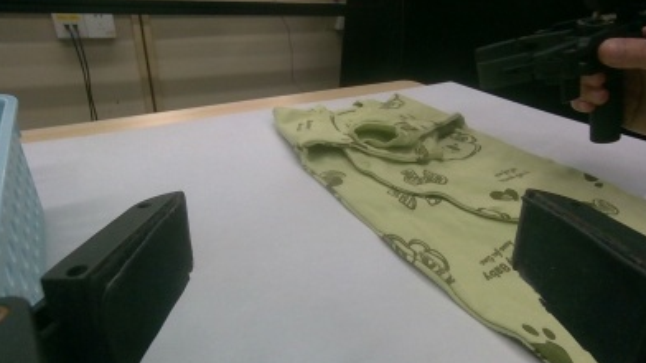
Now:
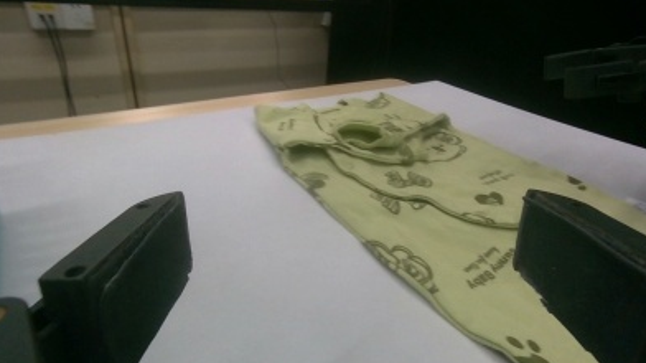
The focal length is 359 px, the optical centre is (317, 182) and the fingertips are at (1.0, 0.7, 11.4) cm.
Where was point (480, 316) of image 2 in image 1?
[496, 306]
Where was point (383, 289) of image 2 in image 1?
[399, 281]
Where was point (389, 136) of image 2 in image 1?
[405, 135]
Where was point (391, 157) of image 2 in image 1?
[407, 156]
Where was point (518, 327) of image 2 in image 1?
[533, 316]
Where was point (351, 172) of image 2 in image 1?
[368, 170]
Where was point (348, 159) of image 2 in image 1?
[365, 157]
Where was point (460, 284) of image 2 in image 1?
[476, 276]
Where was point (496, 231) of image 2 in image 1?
[512, 226]
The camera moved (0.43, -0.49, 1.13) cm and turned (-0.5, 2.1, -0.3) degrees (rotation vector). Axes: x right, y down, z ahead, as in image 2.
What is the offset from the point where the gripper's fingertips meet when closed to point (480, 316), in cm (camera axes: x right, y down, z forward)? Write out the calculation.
Same point in image 1: (496, 306)
Lens distortion: small
Corrected for the turn = (496, 306) rotated by (0.5, -2.1, 0.3) degrees = (479, 301)
Disparity in y = 301 - 316 = -15 px
Pixels from centre = 301 - 182 = 119 px
Depth = (focal length · move down - pixels from centre · move ahead) / disparity = (359 · (-0.49) - 119 · 1.13) / (-15) = (-175.91 - 134.47) / (-15) = -310.38 / (-15) = 20.7 cm
Right of the camera = (x - centre x) · depth / focal length = (480 - 317) · 20.7 / 359 = 9.4 cm
Down from the camera = (y - centre y) · depth / focal length = (316 - 182) · 20.7 / 359 = 7.7 cm
Offset = (right, down, depth) - fingertips = (9.4, 7.7, 20.7) - (1.0, 0.7, 11.4) = (8.4, 7.0, 9.3) cm
Between the fingers? no
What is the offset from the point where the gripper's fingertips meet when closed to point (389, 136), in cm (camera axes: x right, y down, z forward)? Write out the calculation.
Same point in image 1: (405, 135)
Lens distortion: small
Corrected for the turn = (405, 135) rotated by (0.5, -2.1, 0.3) degrees = (392, 133)
Disparity in x = 392 - 389 = 3 px, too small to triangulate
Depth by eye ≈ 35.4 cm
Right of the camera = (x - centre x) · depth / focal length = (389 - 317) · 35.4 / 359 = 7.1 cm
Down from the camera = (y - centre y) · depth / focal length = (136 - 182) · 35.4 / 359 = -4.5 cm
Offset = (right, down, depth) - fingertips = (7.1, -4.5, 35.4) - (1.0, 0.7, 11.4) = (6.1, -5.2, 24.0) cm
Between the fingers? no
